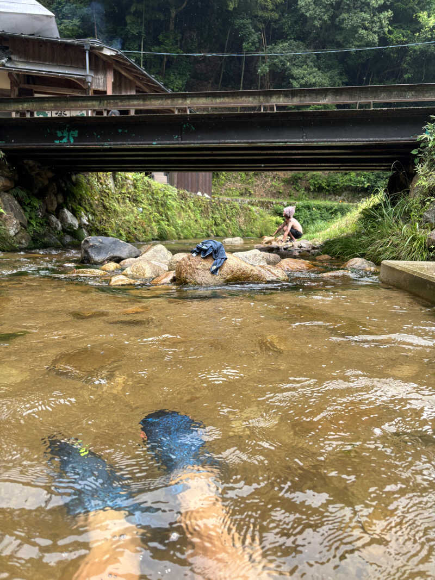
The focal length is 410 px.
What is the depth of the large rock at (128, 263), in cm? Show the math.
Edge pixels: (120, 266), (136, 258)
Actual size ≈ 37.9 cm
Size in pixels = √((136 - 120)² + (266 - 258)²) = 18 px
Depth = focal length · actual size / size in pixels = 410 · 37.9 / 18 = 863.3 cm
